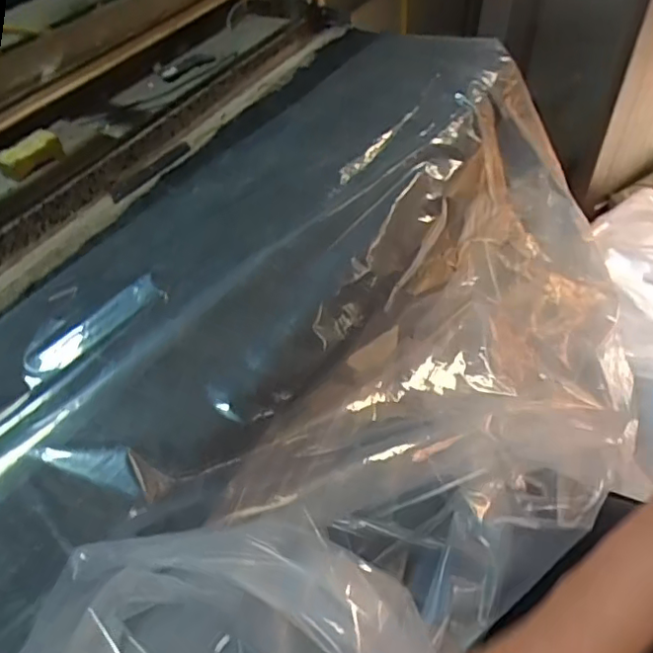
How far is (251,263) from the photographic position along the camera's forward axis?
1.361 ft

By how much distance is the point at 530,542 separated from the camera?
39.2 cm

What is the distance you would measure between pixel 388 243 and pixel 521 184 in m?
0.27

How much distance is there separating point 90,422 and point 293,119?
0.34 meters

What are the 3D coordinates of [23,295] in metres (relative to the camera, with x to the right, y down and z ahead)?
(-0.209, -0.021, 0.405)

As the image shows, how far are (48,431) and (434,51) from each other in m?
0.51

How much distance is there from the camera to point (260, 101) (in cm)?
56.3

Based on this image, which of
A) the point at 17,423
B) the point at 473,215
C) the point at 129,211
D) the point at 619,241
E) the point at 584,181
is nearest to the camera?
the point at 17,423

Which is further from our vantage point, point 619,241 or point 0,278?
point 619,241

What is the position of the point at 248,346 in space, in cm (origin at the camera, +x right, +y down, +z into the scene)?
(-4.9, 1.2, 37.1)

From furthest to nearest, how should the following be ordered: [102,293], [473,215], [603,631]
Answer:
[473,215] → [102,293] → [603,631]

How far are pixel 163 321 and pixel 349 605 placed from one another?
237mm

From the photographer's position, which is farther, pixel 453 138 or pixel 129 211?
pixel 453 138

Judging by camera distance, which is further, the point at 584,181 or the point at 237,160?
the point at 584,181

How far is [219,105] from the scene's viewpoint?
1.879 ft

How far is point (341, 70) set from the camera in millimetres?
612

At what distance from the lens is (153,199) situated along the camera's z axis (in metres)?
0.48

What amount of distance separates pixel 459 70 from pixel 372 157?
17.0 cm

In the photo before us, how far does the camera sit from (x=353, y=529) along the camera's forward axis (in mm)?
437

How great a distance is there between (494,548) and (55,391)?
0.970 feet

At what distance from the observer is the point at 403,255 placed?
46.0 cm

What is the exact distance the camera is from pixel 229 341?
0.37 meters

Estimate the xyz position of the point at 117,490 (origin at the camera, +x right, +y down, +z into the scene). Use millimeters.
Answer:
(-100, 78, 283)
